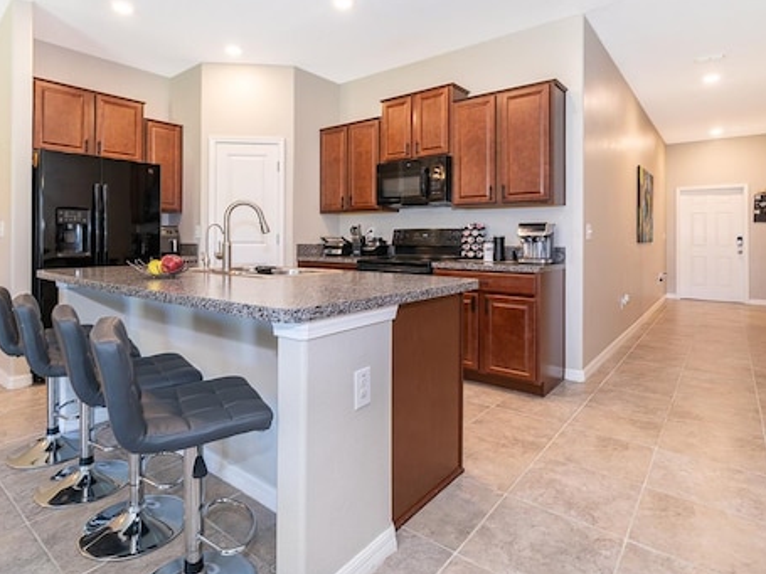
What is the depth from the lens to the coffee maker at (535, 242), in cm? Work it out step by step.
Opposite edges: (535, 222), (535, 263)
Actual span across the view ≈ 32.6 cm
Span in pixels = 263 - 222 = 41 px
Focal length ≈ 450 px
Distance from the camera = focal length * actual span / span in pixels = 450 * 32.6 / 41 = 357.8 cm
